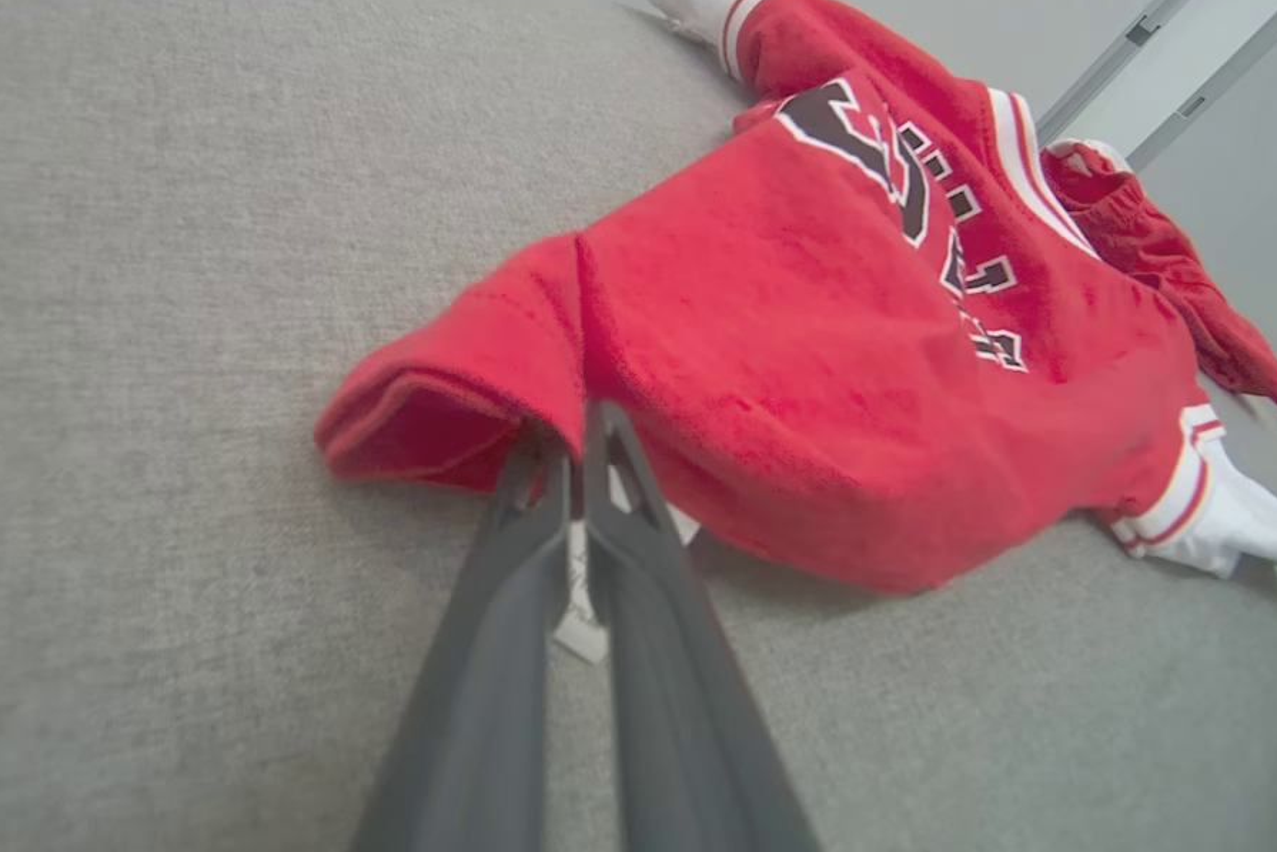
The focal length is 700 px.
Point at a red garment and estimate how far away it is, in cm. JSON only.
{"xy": [1142, 244], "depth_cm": 36.1}
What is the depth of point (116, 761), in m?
0.087
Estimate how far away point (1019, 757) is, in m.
0.158
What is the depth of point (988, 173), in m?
0.268
